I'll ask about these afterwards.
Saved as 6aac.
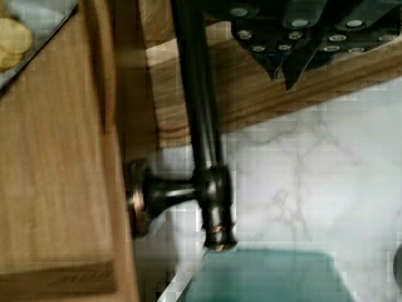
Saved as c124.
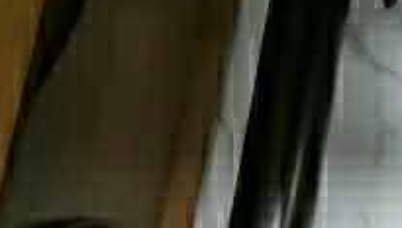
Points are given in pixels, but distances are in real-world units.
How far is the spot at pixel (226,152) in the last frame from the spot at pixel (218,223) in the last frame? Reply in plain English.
The spot at pixel (226,152) in the last frame and the spot at pixel (218,223) in the last frame sit about 0.024 m from each other.

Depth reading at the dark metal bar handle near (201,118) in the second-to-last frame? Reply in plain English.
The dark metal bar handle near (201,118) in the second-to-last frame is at a depth of 0.264 m.

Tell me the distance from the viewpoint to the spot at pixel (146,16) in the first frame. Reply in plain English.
Measured from the camera, the spot at pixel (146,16) in the first frame is 0.337 m away.

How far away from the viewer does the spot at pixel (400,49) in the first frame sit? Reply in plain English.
Seen from the camera, the spot at pixel (400,49) in the first frame lies at a depth of 0.306 m.

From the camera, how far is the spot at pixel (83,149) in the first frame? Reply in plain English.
The spot at pixel (83,149) in the first frame appears at a camera distance of 0.333 m.

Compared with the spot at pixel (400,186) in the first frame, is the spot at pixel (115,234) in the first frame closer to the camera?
Yes

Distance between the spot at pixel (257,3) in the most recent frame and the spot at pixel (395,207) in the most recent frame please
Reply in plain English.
The real-world distance between the spot at pixel (257,3) in the most recent frame and the spot at pixel (395,207) in the most recent frame is approximately 0.088 m.

